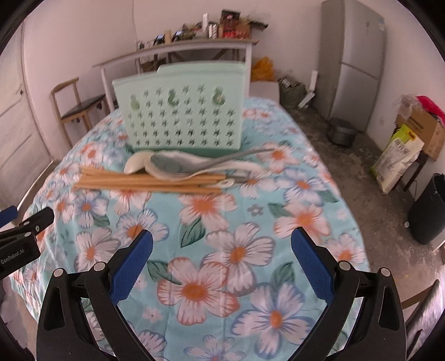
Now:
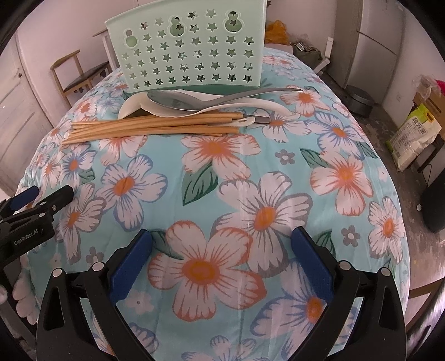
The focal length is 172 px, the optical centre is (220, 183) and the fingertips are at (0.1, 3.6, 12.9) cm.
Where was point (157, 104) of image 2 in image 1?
[159, 167]
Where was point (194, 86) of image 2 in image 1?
[187, 149]
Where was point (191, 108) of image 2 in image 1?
[185, 171]
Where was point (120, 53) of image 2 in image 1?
[125, 114]
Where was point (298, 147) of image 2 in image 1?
[266, 201]
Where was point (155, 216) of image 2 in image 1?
[161, 254]
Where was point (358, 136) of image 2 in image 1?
[322, 185]
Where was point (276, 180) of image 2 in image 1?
[247, 228]
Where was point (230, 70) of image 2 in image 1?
[215, 136]
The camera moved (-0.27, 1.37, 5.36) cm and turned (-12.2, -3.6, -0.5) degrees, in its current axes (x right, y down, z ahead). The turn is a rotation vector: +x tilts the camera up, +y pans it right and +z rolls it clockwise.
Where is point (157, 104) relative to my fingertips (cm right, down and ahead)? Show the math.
Match in image 1: (159, 167)
Lens distortion: too large to triangulate
Depth ≈ 14.5 cm
Right of the camera ≈ -6.0 cm
Down from the camera ≈ -7.6 cm
Offset = (right, down, depth) − fingertips = (-6.0, -7.6, 14.5) − (0.1, 3.6, 12.9) = (-6.1, -11.2, 1.6) cm
If I closed now, would that point be between the fingertips? no
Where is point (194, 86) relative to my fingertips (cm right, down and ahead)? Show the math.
Match in image 1: (187, 149)
Lens distortion: too large to triangulate
Depth ≈ 18.4 cm
Right of the camera ≈ -3.1 cm
Down from the camera ≈ -11.9 cm
Offset = (right, down, depth) − fingertips = (-3.1, -11.9, 18.4) − (0.1, 3.6, 12.9) = (-3.2, -15.5, 5.5) cm
If I closed now, would that point be between the fingertips? no
